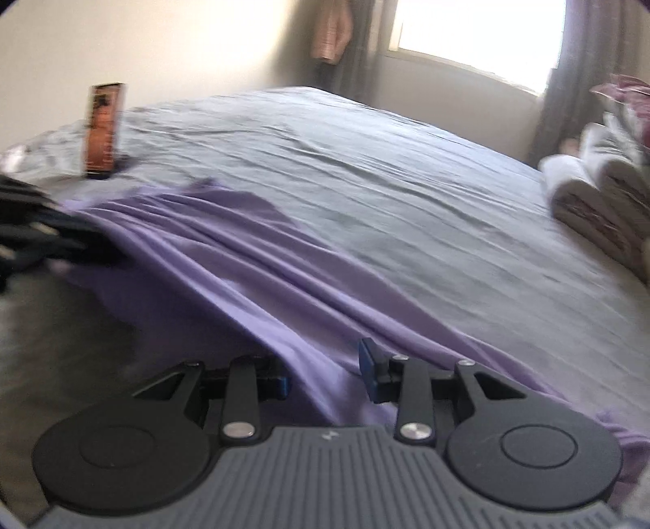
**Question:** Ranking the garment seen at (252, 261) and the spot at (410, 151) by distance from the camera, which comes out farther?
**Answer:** spot at (410, 151)

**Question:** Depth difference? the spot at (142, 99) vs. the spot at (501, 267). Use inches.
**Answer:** 38.3

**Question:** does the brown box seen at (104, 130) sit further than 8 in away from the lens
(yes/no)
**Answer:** yes

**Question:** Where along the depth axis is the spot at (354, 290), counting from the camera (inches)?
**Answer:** 9.9

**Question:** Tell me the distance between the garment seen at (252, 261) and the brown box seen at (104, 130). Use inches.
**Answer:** 14.9

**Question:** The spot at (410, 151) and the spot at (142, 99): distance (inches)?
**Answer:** 62.1

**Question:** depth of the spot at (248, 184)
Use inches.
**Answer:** 15.7

